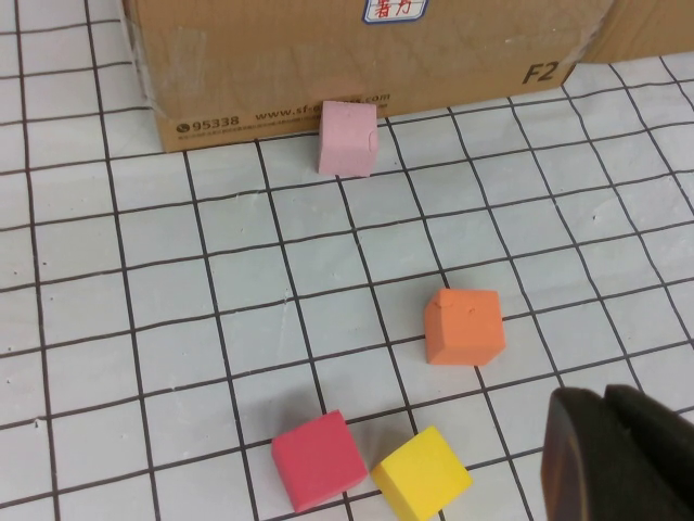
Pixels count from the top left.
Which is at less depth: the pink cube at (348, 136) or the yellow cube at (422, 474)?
The yellow cube.
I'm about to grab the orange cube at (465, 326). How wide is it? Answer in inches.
2 inches.
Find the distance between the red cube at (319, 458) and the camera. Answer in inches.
13 inches.
